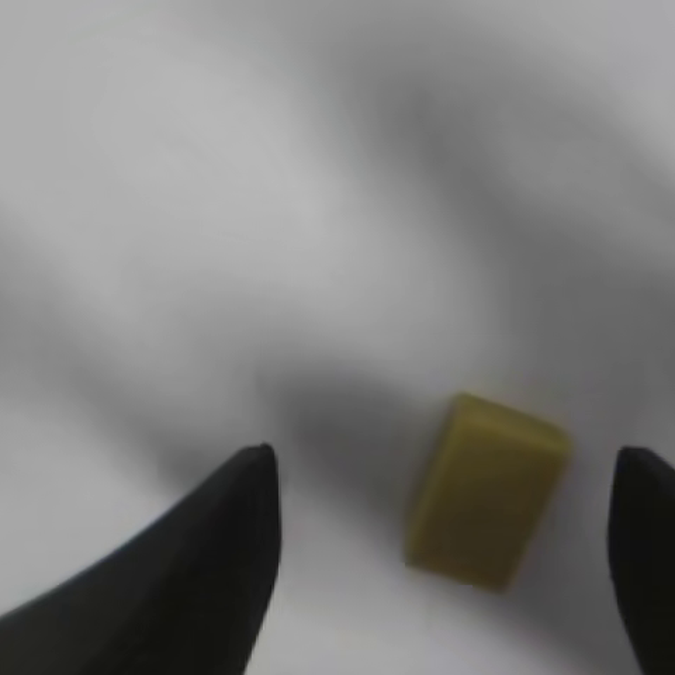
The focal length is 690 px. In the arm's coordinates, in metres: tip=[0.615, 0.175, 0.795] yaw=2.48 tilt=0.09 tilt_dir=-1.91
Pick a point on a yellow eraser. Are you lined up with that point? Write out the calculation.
Yellow eraser: at (484, 487)
Where the gripper would land: (441, 476)
Error right in the image ≈ 0.008 m
Error up in the image ≈ -0.002 m
Image right, in the arm's axes = (cos(yaw), sin(yaw)) = (cos(2.48), sin(2.48)) = (-0.789, 0.614)
Image up, in the arm's axes = (-sin(yaw), cos(yaw)) = (-0.614, -0.789)
Move = error right * image right + error up * image up = 0.008 * (-0.789, 0.614) + (-0.002) * (-0.614, -0.789) = (-0.005, 0.006) m
Goal = tip + move = (0.615, 0.175) + (-0.005, 0.006) = (0.610, 0.181) m
Distance to move = sqrt((-0.005)^2 + 0.006^2) = 0.008 m
Lined up (within 0.02 m)? 0.008 < 0.02, so yes
